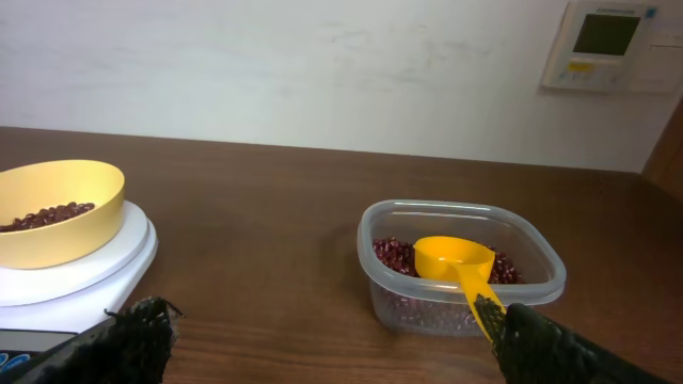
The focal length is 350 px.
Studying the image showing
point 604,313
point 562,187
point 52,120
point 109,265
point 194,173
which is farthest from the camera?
point 52,120

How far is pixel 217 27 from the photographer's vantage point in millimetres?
530

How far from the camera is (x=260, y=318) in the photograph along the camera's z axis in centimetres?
29.8

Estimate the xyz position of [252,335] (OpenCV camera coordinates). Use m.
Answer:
(-0.070, 0.118, 0.282)

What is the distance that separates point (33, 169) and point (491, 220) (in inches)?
17.29

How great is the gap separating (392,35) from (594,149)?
1.379 ft

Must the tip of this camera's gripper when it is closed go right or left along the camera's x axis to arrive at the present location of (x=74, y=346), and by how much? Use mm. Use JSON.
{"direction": "left", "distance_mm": 50}

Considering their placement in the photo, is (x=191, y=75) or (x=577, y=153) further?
(x=577, y=153)

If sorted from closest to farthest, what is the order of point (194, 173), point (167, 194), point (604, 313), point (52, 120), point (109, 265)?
point (109, 265) < point (604, 313) < point (167, 194) < point (194, 173) < point (52, 120)

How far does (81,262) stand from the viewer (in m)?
0.29

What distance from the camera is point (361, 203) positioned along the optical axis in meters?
0.47

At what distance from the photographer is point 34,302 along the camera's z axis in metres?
0.26

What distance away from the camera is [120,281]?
292 mm

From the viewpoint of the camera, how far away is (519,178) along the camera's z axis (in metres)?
0.58

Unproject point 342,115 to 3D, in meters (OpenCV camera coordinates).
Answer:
(0.006, -0.130, 0.596)

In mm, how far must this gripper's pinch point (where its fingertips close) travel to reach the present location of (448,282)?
172

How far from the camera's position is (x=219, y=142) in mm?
617

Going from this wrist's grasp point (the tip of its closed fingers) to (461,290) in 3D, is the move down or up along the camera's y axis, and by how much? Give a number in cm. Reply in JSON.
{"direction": "down", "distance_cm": 3.4}

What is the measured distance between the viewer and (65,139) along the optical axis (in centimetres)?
58.4

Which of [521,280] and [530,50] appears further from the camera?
[530,50]

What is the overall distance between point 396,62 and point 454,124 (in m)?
0.15

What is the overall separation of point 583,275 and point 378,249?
242 mm

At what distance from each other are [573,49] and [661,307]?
385 mm

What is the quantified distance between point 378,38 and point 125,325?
1.777 ft

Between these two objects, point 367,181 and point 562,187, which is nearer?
point 367,181

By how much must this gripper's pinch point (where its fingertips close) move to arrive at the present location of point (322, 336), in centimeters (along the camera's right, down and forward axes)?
(-1.3, 8.5, 19.1)

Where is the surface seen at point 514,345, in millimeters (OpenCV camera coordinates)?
(45, 39, 88)
